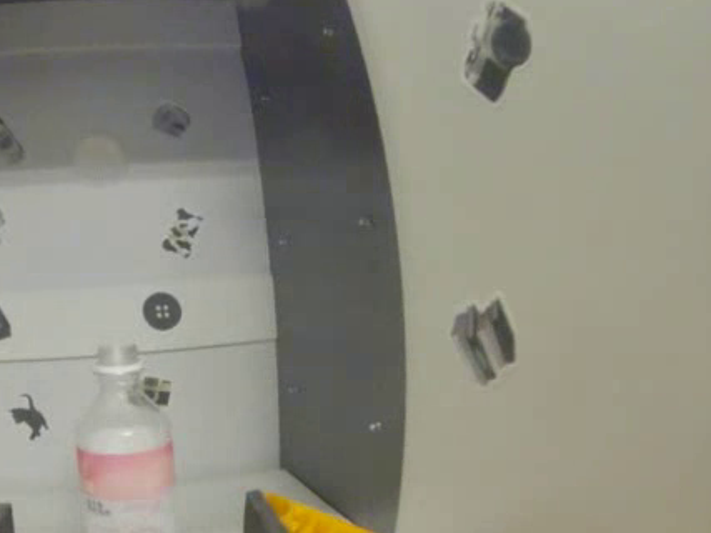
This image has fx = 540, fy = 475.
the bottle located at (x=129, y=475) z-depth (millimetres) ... 278
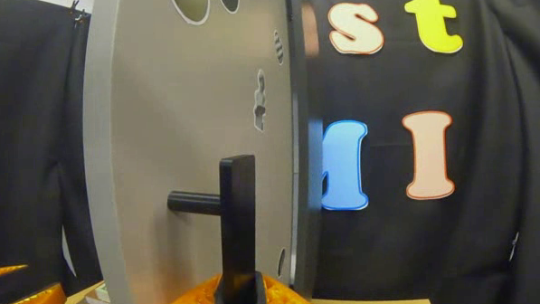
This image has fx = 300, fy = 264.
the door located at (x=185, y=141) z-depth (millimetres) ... 148
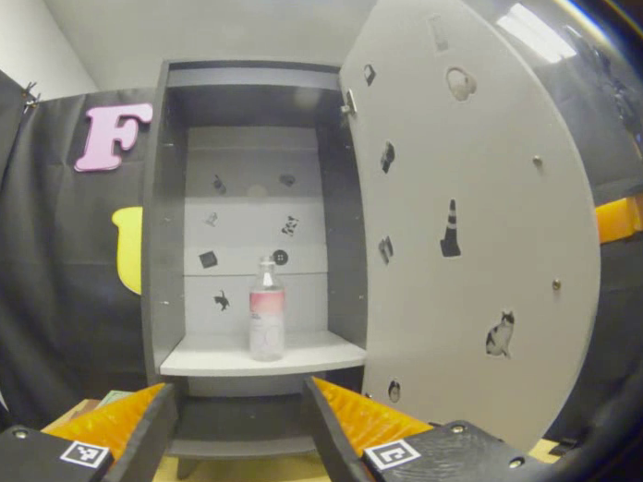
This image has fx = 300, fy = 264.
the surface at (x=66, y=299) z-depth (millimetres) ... 643
